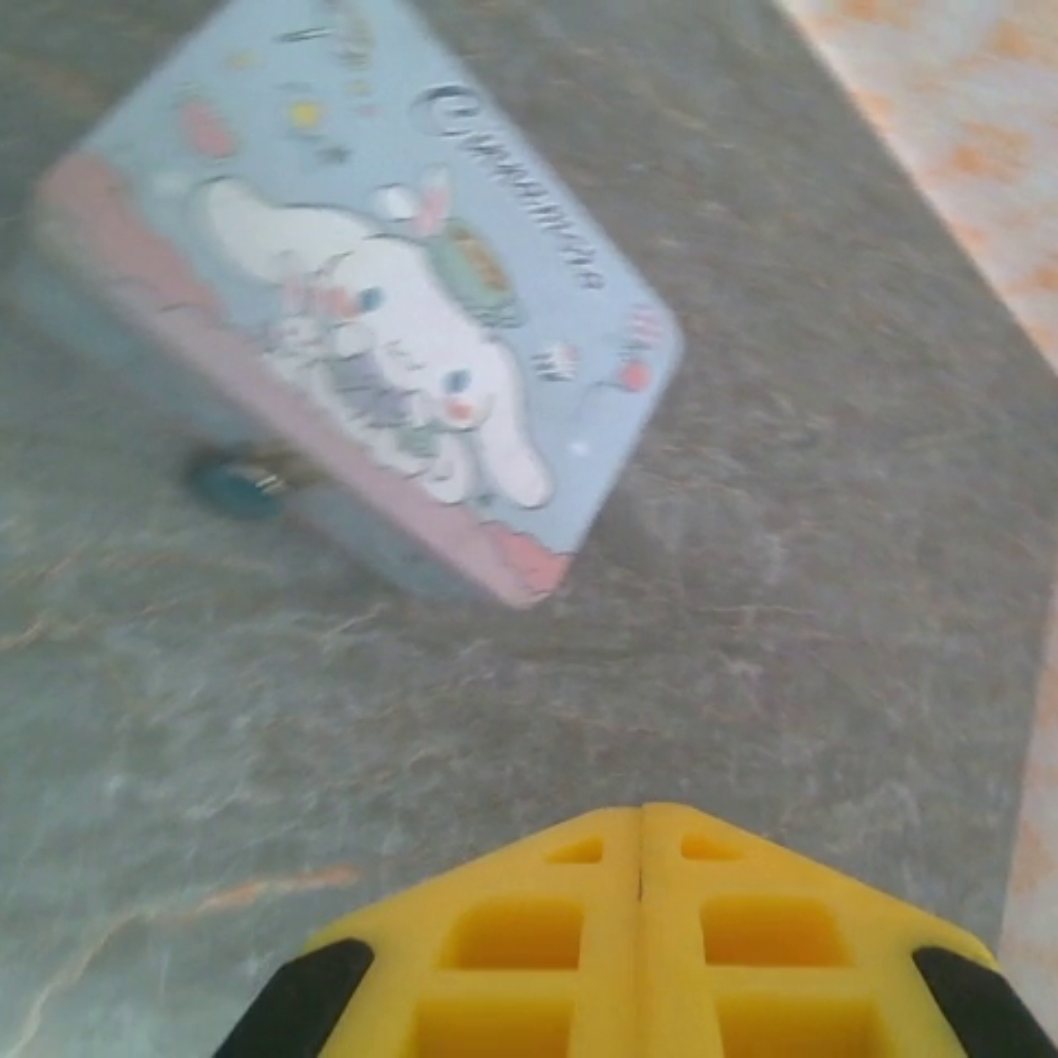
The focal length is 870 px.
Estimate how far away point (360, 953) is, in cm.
6.3
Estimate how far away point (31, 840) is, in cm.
24.9
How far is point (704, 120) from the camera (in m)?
0.46
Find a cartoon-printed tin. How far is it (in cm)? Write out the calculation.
Position in the image: (309, 236)
Edges: (142, 88), (592, 520)
Size in the image = √((592 - 142)² + (520 - 88)²) = 624 px
Physical size ≈ 17.2 cm
Depth = focal length × physical size / size in the image = 870 × 17.2 / 624 = 24.0 cm
